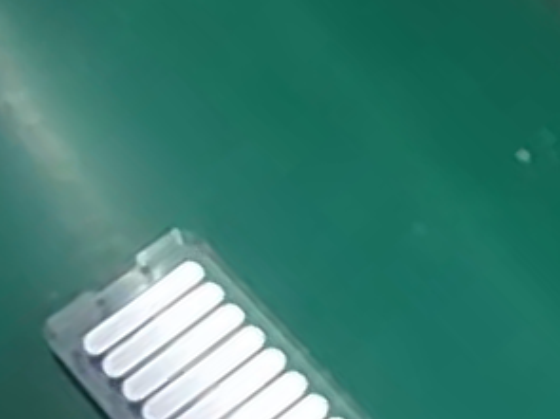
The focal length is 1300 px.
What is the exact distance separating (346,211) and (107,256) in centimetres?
9.3

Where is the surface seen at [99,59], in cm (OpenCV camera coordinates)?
(-7.3, -6.1, 54.5)

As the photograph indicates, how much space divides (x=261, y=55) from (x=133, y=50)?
0.052 meters

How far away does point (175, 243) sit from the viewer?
19.71 inches

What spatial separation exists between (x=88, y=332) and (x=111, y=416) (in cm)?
3.3

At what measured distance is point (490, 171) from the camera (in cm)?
51.1

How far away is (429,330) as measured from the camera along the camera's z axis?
18.84 inches

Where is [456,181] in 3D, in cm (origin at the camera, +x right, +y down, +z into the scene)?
(7.0, -1.1, 51.1)

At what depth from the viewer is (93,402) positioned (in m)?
0.468

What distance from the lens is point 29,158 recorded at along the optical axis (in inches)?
20.86

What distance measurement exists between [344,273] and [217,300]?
0.050m

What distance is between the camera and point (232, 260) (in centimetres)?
50.0

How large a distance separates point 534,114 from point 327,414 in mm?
154

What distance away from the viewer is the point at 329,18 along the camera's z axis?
550 millimetres

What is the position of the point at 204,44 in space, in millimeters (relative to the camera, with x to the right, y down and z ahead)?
(-30, -67, 542)

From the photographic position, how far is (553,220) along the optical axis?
1.636ft

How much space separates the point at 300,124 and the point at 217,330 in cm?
9.9

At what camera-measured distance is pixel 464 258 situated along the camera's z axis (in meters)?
0.494

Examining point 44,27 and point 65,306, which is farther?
point 44,27

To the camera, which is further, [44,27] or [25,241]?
[44,27]
